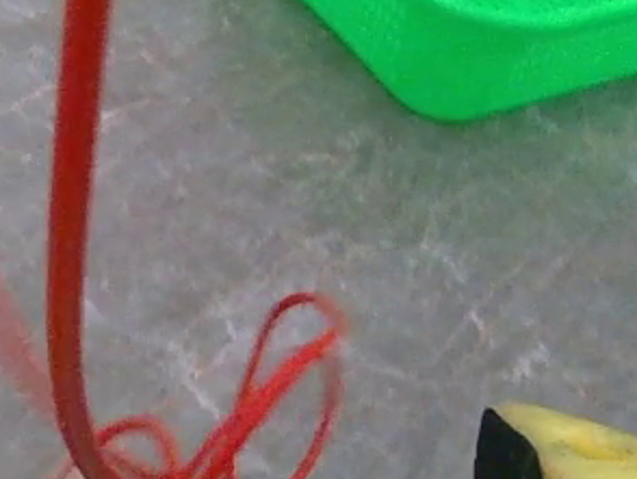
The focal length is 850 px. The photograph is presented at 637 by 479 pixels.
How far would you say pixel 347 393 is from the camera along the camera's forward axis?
1.218 ft

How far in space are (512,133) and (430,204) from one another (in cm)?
9.2

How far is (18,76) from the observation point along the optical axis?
0.461m

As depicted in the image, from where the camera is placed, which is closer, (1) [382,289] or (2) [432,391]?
(2) [432,391]

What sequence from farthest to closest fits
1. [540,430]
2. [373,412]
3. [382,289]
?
[382,289] > [373,412] > [540,430]

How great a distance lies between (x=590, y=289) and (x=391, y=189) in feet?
0.353

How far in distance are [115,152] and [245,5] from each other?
17.3 cm

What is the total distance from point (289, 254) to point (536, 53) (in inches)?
6.61

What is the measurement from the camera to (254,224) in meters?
0.424

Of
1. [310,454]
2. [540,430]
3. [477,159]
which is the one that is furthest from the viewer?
[477,159]

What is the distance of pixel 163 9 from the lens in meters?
0.533

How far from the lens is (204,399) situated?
352 millimetres

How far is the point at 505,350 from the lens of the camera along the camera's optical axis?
15.99 inches

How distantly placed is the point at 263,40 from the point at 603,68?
202mm

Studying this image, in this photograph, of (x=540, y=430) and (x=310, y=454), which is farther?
(x=310, y=454)

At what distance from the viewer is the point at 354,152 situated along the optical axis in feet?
1.561

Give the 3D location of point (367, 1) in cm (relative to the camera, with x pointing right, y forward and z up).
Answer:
(2.7, 47.1, 13.3)

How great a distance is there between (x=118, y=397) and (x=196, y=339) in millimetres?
44

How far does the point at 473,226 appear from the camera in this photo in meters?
0.456

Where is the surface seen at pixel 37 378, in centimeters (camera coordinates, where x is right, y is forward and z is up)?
(-11.3, 34.1, -5.6)

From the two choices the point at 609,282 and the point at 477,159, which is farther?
the point at 477,159

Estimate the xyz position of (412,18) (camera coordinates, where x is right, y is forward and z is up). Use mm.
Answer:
(49, 442, 115)

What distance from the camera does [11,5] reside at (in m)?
0.505
